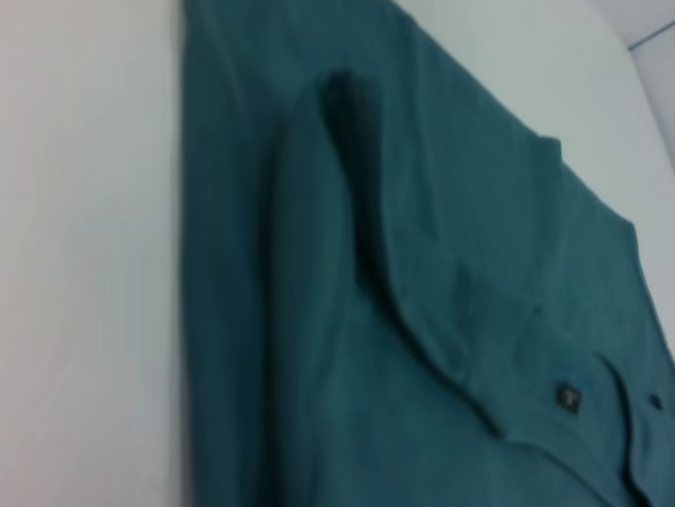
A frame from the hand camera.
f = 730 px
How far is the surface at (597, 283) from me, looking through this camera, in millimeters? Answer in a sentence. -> From where the picture was taken, the surface at (597, 283) is about 558 millimeters away.
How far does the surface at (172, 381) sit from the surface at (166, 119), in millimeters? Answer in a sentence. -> The surface at (172, 381) lies at a distance from the surface at (166, 119) of about 99 millimeters.
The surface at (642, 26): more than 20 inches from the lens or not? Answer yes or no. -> Yes
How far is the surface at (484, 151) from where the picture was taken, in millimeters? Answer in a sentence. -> From the viewpoint of this photo, the surface at (484, 151) is 483 millimeters away.
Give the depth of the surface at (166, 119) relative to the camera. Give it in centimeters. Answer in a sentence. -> From where the picture was taken, the surface at (166, 119) is about 26.4 centimeters away.
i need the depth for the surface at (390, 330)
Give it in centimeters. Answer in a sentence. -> In this image, the depth of the surface at (390, 330) is roughly 30.9 centimeters.
